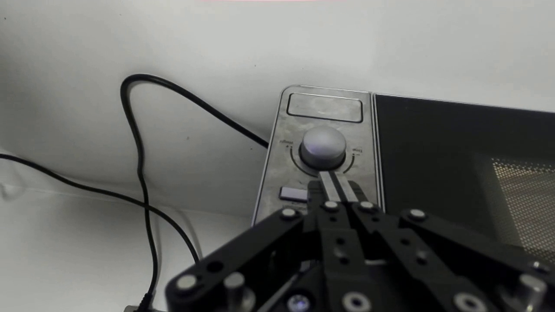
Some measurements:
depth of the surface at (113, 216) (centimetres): 52
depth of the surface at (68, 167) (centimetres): 47
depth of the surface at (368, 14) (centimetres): 22
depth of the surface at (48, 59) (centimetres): 30
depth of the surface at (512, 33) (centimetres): 22
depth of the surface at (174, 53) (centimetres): 27
